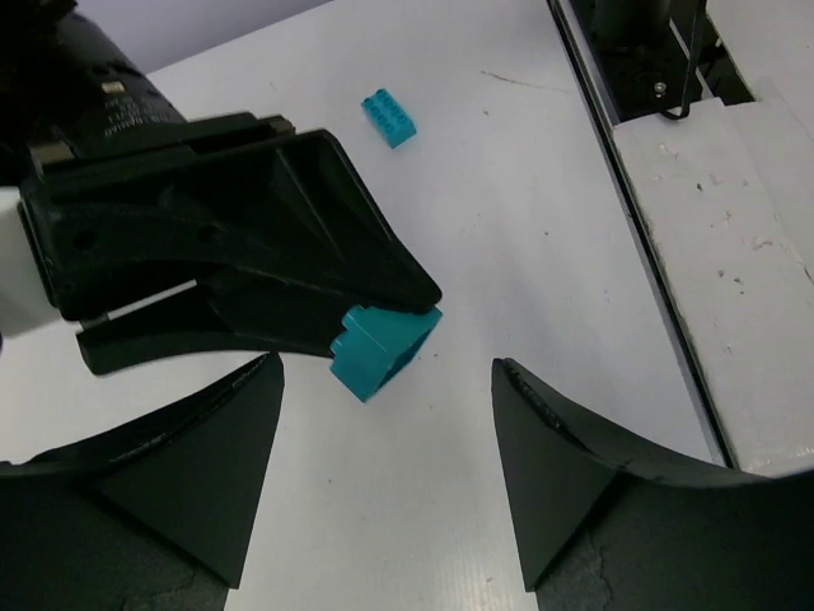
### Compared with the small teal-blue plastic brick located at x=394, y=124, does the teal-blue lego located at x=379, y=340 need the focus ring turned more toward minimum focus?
Yes

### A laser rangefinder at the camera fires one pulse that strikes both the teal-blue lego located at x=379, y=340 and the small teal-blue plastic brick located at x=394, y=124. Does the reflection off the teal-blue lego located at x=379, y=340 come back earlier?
Yes

